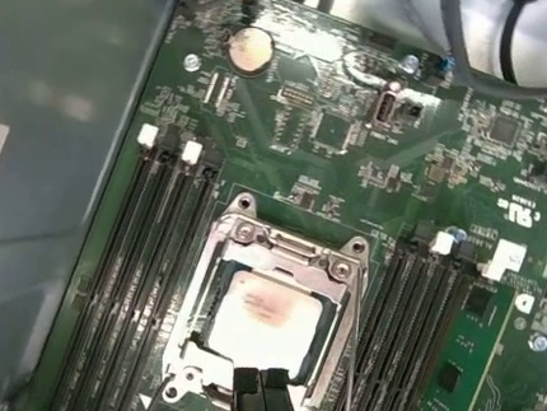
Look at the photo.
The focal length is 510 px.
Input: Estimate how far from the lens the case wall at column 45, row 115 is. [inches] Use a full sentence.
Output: The distance between the lens and the case wall at column 45, row 115 is 5.7 inches.
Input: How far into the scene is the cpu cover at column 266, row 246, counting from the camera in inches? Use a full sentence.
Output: The cpu cover at column 266, row 246 appears at a camera distance of 9.0 inches.
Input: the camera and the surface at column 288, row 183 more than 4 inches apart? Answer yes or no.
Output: yes
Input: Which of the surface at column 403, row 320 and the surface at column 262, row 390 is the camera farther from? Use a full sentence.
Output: Of the surface at column 403, row 320 and the surface at column 262, row 390, the camera is farther from the surface at column 403, row 320.
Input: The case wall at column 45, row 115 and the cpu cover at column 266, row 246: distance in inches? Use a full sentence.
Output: The estimated distance from the cpu cover at column 266, row 246 to the case wall at column 45, row 115 is 4.5 inches.
